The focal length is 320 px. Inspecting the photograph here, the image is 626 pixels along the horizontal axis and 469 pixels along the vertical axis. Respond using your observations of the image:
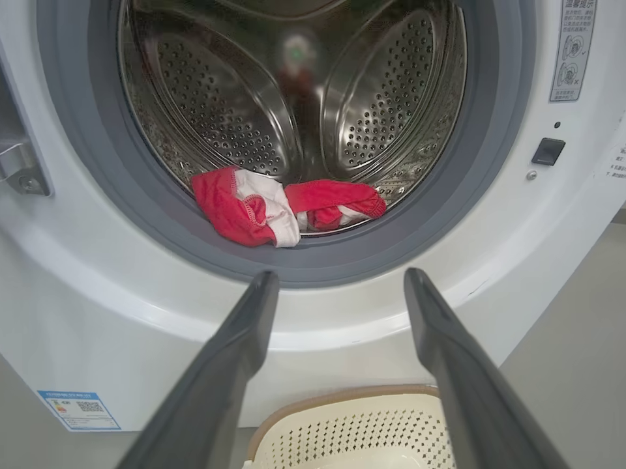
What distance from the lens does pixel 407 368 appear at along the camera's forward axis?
1.325ft

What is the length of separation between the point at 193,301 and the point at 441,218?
253mm

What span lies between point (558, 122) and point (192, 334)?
0.372m

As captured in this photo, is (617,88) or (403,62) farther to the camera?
(403,62)

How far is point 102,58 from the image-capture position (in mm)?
212

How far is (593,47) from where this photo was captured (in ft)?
0.663

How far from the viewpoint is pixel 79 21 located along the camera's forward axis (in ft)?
0.618

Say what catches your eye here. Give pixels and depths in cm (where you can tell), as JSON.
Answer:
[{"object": "drum", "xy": [287, 84]}, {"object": "metal hinge", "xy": [1, 169], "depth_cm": 21.1}]

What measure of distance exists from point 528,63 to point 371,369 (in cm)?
36.4

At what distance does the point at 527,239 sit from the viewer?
0.291m

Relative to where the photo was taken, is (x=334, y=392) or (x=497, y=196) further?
(x=334, y=392)

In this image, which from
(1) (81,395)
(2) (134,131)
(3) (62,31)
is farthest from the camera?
(1) (81,395)

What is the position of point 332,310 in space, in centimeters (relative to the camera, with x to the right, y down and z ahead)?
(2.2, 8.8, 36.5)

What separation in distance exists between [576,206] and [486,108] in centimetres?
12.6

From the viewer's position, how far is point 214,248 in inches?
11.73

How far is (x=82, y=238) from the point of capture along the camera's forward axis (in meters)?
0.269

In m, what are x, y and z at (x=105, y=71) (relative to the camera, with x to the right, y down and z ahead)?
(-0.135, -0.106, 0.218)

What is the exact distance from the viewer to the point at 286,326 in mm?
372
